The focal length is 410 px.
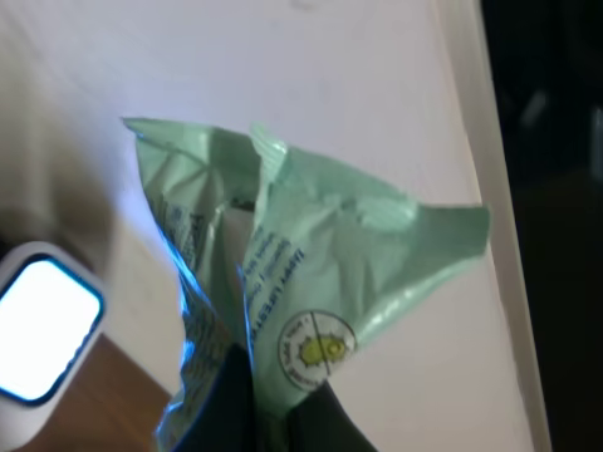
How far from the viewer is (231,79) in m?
0.230

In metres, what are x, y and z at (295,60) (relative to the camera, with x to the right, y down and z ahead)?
(-0.003, -0.090, 0.223)

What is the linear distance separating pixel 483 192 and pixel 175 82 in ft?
0.684

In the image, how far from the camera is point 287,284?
0.067 meters

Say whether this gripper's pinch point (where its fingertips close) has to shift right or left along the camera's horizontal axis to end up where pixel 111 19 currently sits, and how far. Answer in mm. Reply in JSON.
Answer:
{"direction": "left", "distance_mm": 94}

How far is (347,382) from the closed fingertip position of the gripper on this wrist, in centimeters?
35.2

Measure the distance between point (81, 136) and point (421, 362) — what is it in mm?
346

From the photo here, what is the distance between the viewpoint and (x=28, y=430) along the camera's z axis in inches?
9.55

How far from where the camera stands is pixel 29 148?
0.865 ft

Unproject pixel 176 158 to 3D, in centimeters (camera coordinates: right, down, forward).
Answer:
(-2.9, -1.6, 9.2)

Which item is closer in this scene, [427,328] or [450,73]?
[450,73]

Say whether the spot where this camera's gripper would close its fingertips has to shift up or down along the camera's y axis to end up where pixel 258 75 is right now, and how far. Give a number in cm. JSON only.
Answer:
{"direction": "up", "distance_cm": 11.9}

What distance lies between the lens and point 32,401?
0.797ft

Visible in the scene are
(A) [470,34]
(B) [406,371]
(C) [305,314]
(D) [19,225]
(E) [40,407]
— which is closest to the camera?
(C) [305,314]

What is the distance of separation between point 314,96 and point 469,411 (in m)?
0.377

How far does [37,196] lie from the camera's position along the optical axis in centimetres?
28.9

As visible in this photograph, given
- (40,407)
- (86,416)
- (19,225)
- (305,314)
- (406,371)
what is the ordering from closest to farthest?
(305,314)
(40,407)
(19,225)
(86,416)
(406,371)

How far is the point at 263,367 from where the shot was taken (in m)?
0.067

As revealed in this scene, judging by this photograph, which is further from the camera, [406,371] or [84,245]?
[406,371]

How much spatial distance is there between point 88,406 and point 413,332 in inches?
11.78

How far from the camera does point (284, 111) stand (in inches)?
9.48

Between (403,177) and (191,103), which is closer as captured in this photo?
(191,103)

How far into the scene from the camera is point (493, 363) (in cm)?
39.3

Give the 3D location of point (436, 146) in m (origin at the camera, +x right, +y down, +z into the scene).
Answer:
(0.081, -0.048, 0.256)

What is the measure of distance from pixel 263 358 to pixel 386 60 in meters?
0.200

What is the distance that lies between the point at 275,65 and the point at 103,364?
12.83 inches

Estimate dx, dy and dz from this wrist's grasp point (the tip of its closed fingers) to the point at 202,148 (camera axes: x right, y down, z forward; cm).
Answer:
(-1.3, -5.2, -0.3)
